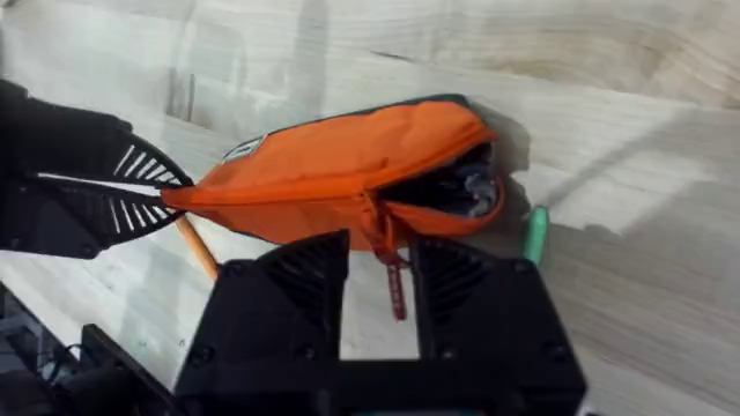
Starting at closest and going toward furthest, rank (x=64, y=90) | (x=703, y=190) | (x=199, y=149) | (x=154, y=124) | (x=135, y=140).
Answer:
(x=703, y=190) < (x=135, y=140) < (x=199, y=149) < (x=154, y=124) < (x=64, y=90)

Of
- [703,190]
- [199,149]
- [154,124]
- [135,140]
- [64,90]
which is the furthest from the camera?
[64,90]

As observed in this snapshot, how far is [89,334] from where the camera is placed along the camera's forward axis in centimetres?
53.0

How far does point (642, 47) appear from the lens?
212 millimetres

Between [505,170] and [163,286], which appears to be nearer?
[505,170]

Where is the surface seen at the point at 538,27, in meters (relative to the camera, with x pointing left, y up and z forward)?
(-0.092, 0.099, 0.238)

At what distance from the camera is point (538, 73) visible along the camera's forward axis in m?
0.24

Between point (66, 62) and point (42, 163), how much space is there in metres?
0.39

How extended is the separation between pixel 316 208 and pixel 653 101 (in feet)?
0.59

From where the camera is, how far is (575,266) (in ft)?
0.77

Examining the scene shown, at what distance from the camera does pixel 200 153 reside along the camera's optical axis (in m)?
0.41

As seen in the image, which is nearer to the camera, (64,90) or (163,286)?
(163,286)

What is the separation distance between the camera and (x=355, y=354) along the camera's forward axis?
0.32m

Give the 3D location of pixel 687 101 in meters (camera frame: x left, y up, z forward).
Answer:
(-0.151, 0.049, 0.204)

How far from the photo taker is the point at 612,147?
0.728ft

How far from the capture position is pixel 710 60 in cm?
19.8

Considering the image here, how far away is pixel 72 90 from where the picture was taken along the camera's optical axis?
20.98 inches

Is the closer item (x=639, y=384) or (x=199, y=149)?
(x=639, y=384)

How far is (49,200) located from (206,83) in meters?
0.19

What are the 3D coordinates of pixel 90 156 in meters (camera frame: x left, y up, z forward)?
(0.172, 0.028, 0.255)

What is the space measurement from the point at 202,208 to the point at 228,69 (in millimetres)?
175

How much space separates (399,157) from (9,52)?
72.3cm

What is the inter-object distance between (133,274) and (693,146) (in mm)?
525
